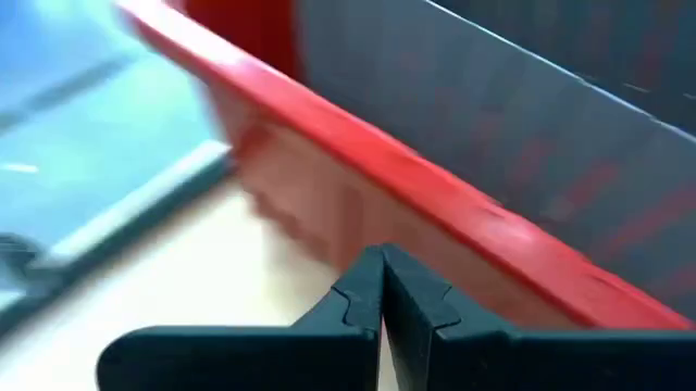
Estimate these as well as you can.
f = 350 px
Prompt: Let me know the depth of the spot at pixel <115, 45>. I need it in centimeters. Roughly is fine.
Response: I'd say 162 cm.

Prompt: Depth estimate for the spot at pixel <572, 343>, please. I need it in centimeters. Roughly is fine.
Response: It's 3 cm away.

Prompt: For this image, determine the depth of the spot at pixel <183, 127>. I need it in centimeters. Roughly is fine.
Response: Maybe 138 cm.

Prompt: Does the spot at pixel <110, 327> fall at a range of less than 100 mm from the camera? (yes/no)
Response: no

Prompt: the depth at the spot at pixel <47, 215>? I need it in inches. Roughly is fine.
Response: Around 46 in.

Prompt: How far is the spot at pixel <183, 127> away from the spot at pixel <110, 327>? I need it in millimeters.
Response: Best guess: 1265 mm.

